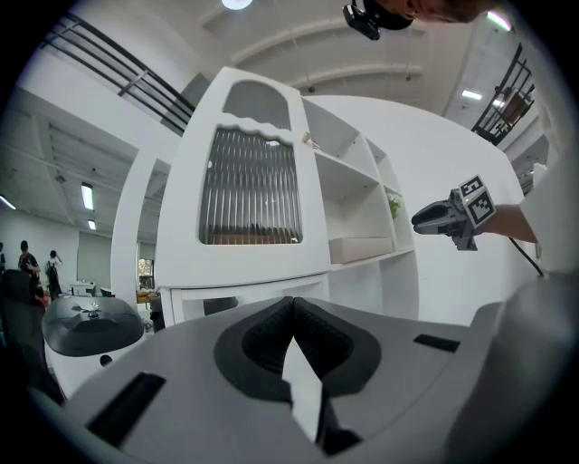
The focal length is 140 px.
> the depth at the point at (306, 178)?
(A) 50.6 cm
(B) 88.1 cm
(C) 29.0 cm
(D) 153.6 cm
C
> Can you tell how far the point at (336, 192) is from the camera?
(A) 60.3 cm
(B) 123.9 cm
A
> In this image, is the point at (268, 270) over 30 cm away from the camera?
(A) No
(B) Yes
A
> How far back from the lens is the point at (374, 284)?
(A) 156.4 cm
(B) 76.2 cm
B
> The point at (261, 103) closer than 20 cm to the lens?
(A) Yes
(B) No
B
